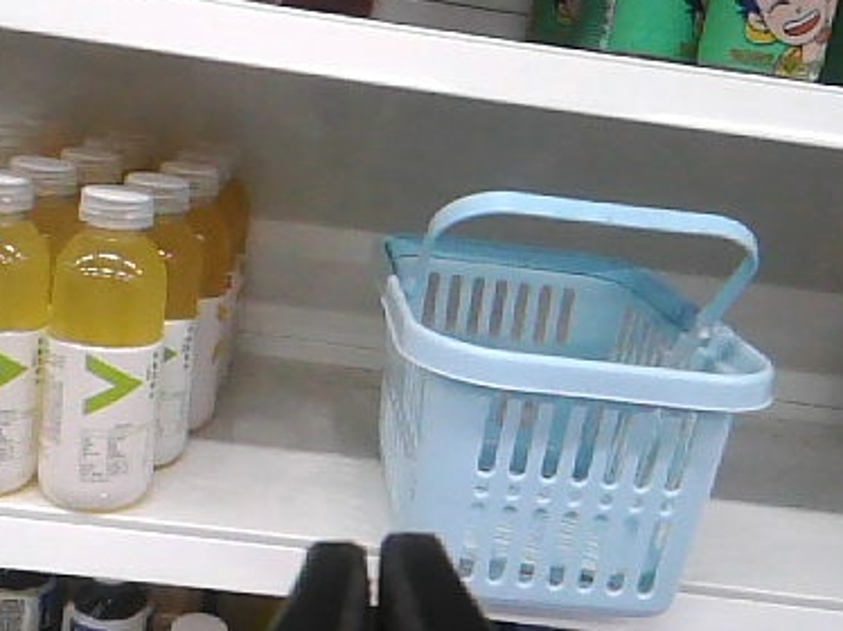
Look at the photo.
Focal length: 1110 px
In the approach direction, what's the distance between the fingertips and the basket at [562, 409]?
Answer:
40 cm or so.
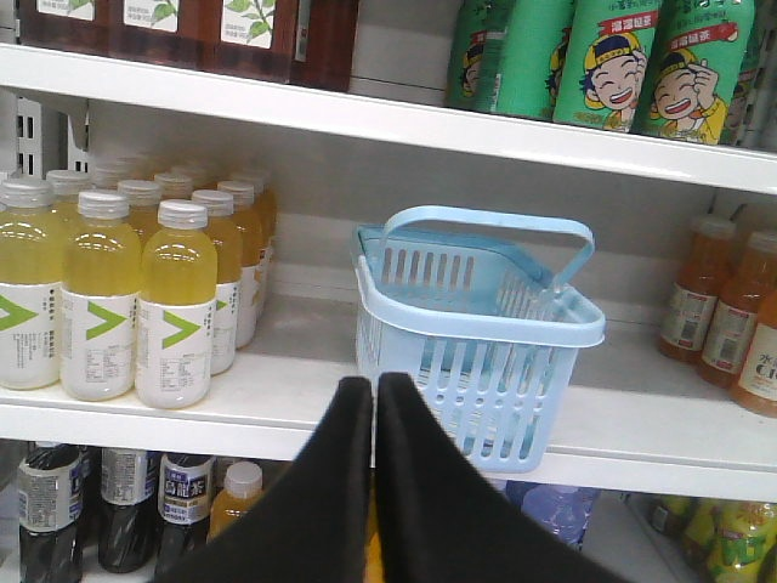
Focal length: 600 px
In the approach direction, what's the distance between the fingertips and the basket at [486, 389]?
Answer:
31 cm or so.
